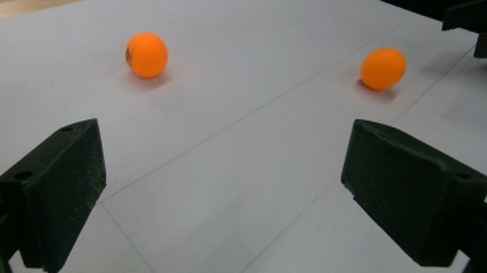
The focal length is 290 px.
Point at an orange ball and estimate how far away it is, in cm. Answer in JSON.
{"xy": [384, 65], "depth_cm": 27.9}
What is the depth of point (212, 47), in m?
0.332
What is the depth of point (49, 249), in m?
0.070
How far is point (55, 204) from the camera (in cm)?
7.0
